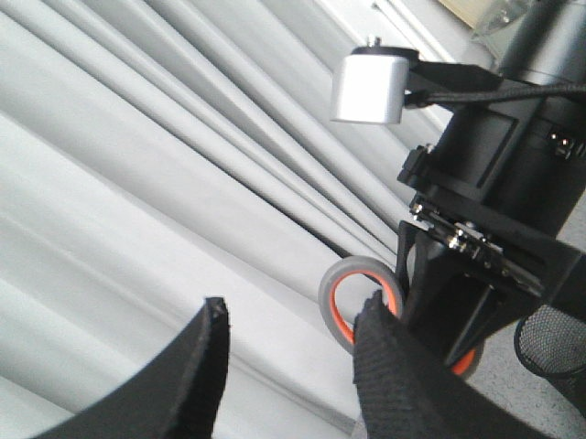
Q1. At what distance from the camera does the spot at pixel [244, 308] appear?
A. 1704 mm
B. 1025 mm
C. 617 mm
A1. C

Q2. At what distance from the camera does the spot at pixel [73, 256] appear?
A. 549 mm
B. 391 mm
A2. A

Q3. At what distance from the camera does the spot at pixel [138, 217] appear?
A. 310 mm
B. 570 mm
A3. B

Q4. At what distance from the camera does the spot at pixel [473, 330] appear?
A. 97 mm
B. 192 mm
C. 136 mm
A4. B

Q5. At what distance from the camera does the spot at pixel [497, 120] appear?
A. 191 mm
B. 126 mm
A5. A

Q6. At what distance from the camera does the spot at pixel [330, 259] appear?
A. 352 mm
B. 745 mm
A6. B

